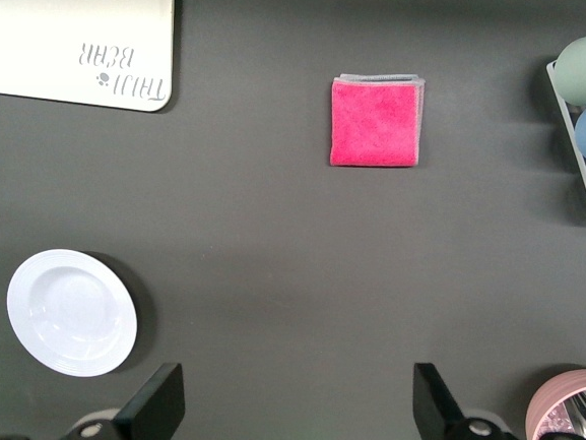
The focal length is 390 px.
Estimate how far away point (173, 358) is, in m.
0.663
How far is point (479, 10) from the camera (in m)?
0.507
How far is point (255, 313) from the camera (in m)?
0.630
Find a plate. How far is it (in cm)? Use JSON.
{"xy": [71, 310], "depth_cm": 64.8}
